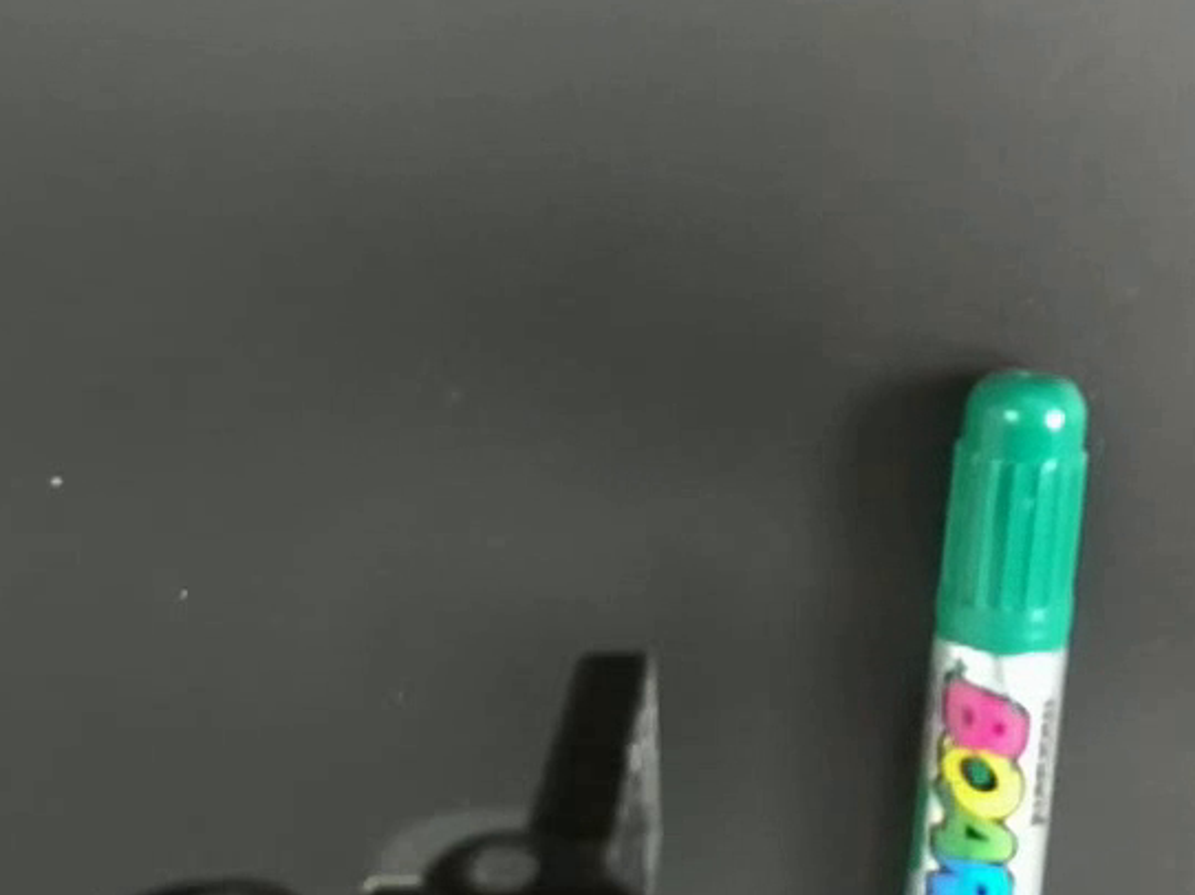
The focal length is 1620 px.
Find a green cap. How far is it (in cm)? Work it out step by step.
Position in the image: (1026, 419)
Edges: (1000, 650), (1027, 374)
Apparent span = √((1027 − 1000)² + (650 − 374)²) = 277 px
Physical span ≈ 3.4 cm
Distance from the camera = focal length × physical span / apparent span = 1620 × 3.4 / 277 = 19.9 cm
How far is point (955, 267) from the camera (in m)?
0.203
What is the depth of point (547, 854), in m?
0.117
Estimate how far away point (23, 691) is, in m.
0.221
